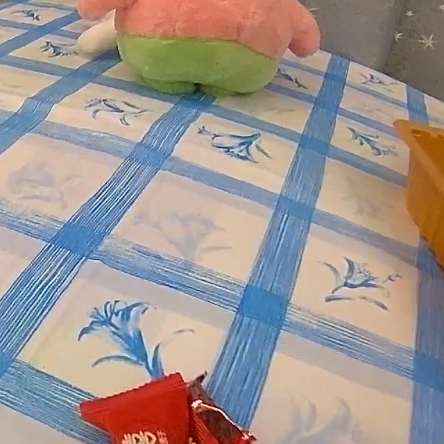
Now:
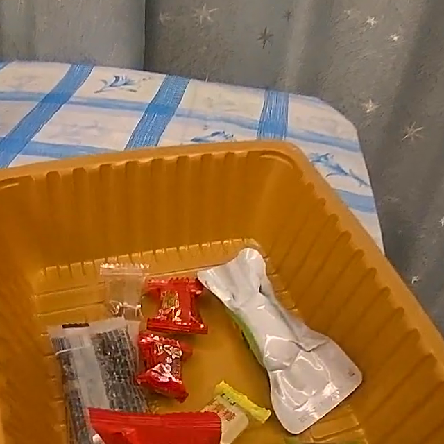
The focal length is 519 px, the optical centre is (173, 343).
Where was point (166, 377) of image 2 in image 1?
out of view
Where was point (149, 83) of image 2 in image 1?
[397, 87]
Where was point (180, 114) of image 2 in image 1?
[433, 119]
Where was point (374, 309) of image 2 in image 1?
out of view
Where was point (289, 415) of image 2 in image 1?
out of view
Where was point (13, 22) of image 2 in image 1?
hidden
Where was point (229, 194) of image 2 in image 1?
out of view
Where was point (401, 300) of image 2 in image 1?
out of view
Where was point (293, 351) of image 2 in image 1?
out of view
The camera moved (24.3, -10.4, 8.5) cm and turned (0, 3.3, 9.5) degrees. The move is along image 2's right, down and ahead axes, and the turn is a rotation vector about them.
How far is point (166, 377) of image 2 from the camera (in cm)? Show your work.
Match in image 1: out of view, so can't triangulate
Depth ≈ 26.1 cm
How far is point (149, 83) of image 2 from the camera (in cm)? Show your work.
Match in image 1: (397, 87)
Lens distortion: too large to triangulate
Depth ≈ 54.4 cm
